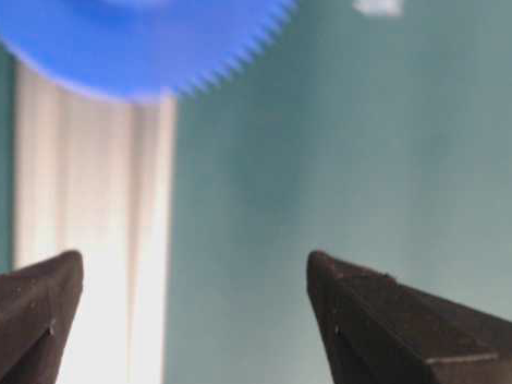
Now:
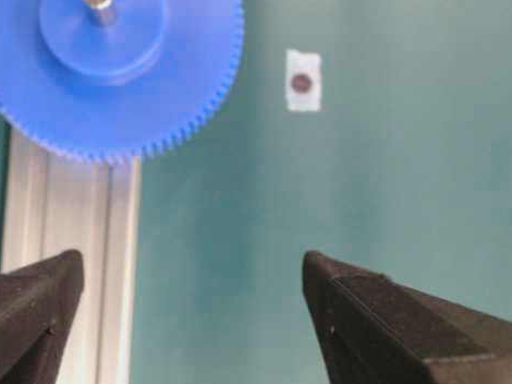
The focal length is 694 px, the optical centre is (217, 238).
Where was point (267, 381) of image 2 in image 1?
[317, 337]
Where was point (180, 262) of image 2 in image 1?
[222, 205]
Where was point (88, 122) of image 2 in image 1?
[109, 58]
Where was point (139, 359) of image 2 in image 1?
[177, 312]
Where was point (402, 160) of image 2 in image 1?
[495, 82]
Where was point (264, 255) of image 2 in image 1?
[320, 197]
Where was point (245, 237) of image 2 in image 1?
[299, 175]
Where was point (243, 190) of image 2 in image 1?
[298, 118]
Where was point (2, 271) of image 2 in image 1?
[19, 218]
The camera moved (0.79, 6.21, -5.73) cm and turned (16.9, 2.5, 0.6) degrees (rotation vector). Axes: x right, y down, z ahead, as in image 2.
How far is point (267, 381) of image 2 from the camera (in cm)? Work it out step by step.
Match in image 1: (317, 337)
Lens distortion: small
Corrected for the turn = (317, 337) rotated by (-16.9, -2.5, -0.6) degrees = (296, 560)
Parallax in y = 560 - 381 = 179 px
Pixels from centre = 560 - 238 = 322 px
Depth = (focal length * move down - pixels from centre * move ahead) / parallax = (694 * 6.21 - 322 * (-5.73)) / 179 = (4309.74 - (-1845.06)) / 179 = 6154.8 / 179 = 34.4 cm
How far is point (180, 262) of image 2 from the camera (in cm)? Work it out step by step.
Match in image 1: (222, 205)
Lens distortion: small
Corrected for the turn = (222, 205) rotated by (-16.9, -2.5, -0.6) degrees = (192, 414)
Parallax in y = 414 - 262 = 152 px
Pixels from centre = 414 - 238 = 176 px
Depth = (focal length * move down - pixels from centre * move ahead) / parallax = (694 * 6.21 - 176 * (-5.73)) / 152 = (4309.74 - (-1008.48)) / 152 = 5318.22 / 152 = 35.0 cm
